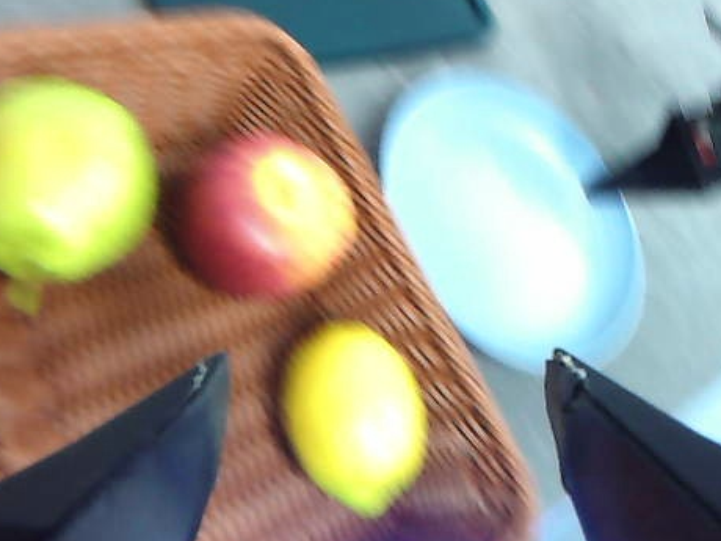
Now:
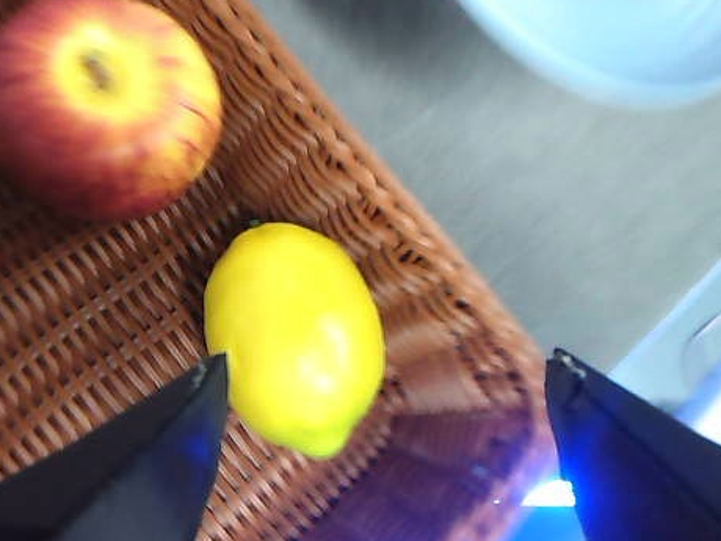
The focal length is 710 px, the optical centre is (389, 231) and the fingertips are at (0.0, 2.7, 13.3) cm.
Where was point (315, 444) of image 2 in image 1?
[363, 501]
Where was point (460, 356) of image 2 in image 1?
[470, 465]
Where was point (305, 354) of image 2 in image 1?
[367, 423]
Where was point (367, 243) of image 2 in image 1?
[419, 362]
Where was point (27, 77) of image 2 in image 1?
[236, 175]
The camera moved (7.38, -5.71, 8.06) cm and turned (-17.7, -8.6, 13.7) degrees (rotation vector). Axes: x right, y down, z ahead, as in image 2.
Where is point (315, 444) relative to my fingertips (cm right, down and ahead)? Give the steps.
Match in image 1: (363, 501)
Lens distortion: small
With the camera's turn undone = (363, 501) rotated by (17.7, 8.6, -13.7) degrees = (504, 259)
Parallax in x = 504 - 315 = 189 px
Pixels from centre = 504 - 389 = 115 px
Depth = (focal length * move right - pixels from centre * move ahead) / parallax = (710 * 7.38 - 115 * 8.06) / 189 = (5239.8 - 926.9) / 189 = 4312.9 / 189 = 22.8 cm
Right of the camera = (x - centre x) * depth / focal length = (315 - 389) * 22.8 / 710 = -2.4 cm
Down from the camera = (y - centre y) * depth / focal length = (444 - 231) * 22.8 / 710 = 6.8 cm
Offset = (right, down, depth) - fingertips = (-2.4, 6.8, 22.8) - (0.0, 2.7, 13.3) = (-2.4, 4.1, 9.5) cm
Is that point where the fingertips would close? no
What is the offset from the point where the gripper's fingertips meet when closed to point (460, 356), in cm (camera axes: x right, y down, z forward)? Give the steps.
Match in image 1: (470, 465)
Lens distortion: small
With the camera's turn undone = (470, 465) rotated by (17.7, 8.6, -13.7) degrees = (601, 205)
Parallax in y = 205 - 356 = -151 px
Pixels from centre = 205 - 231 = -26 px
Depth = (focal length * move down - pixels from centre * move ahead) / parallax = (710 * (-5.71) - (-26) * 8.06) / (-151) = (-4054.1 - (-209.56)) / (-151) = -3844.54 / (-151) = 25.5 cm
Right of the camera = (x - centre x) * depth / focal length = (460 - 389) * 25.5 / 710 = 2.5 cm
Down from the camera = (y - centre y) * depth / focal length = (356 - 231) * 25.5 / 710 = 4.5 cm
Offset = (right, down, depth) - fingertips = (2.5, 4.5, 25.5) - (0.0, 2.7, 13.3) = (2.5, 1.8, 12.2) cm
Is that point where the fingertips would close? no
